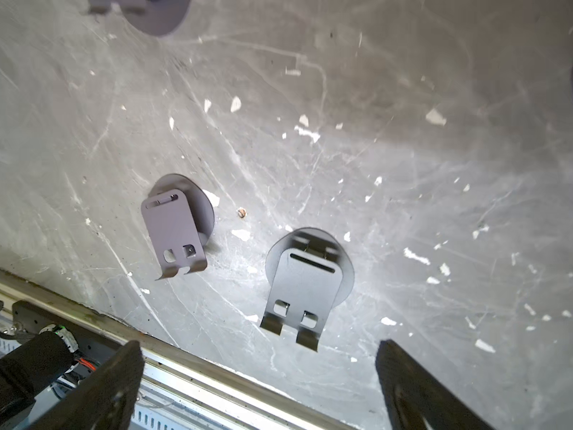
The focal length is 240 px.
How far ahead, along the approach direction, is the grey metal phone stand at (308, 266) from the gripper fingers?
=> The forward distance from the fingertips along the gripper's pointing direction to the grey metal phone stand at (308, 266) is 11.6 cm.
Give me the side offset to the grey metal phone stand at (308, 266), measured from the fingertips.
=> Relative to the jaws, the side-to-side position of the grey metal phone stand at (308, 266) is 4.7 cm right.
